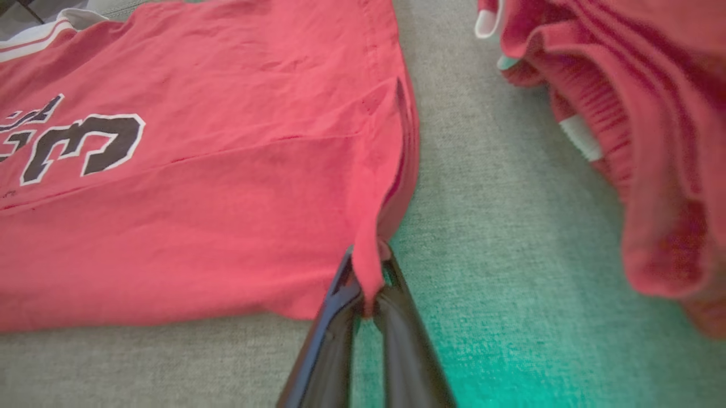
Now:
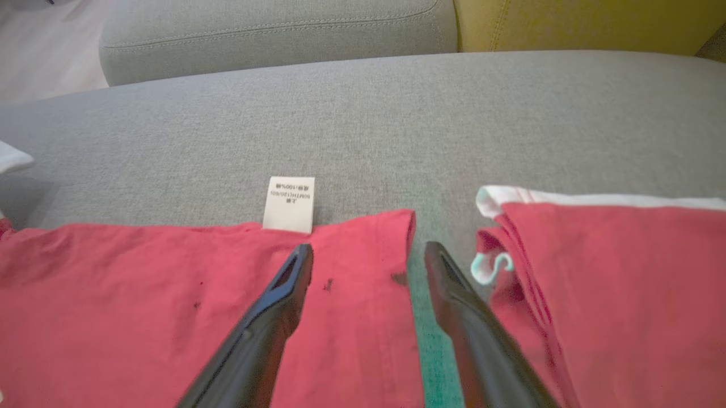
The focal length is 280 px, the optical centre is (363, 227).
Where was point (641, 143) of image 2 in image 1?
out of view
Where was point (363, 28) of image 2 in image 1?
out of view
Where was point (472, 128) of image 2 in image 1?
out of view
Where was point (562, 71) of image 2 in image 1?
out of view
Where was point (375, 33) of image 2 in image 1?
out of view
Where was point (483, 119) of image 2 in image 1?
out of view
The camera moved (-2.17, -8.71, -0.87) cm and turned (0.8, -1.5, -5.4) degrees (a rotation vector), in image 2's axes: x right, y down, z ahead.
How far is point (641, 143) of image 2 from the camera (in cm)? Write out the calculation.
In image 1: out of view, so can't triangulate
Depth ≈ 17.3 cm
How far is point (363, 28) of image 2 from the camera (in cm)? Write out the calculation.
In image 1: out of view, so can't triangulate
Depth ≈ 36.4 cm
